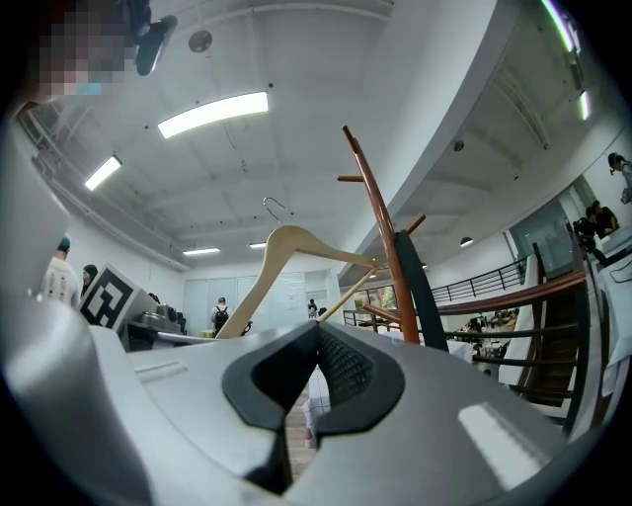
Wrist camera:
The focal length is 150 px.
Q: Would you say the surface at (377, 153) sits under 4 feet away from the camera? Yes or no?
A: No.
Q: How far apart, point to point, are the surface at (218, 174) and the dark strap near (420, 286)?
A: Approx. 11.6 feet.
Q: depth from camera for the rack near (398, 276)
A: Approx. 0.9 feet.
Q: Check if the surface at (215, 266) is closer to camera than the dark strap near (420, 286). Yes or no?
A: No.
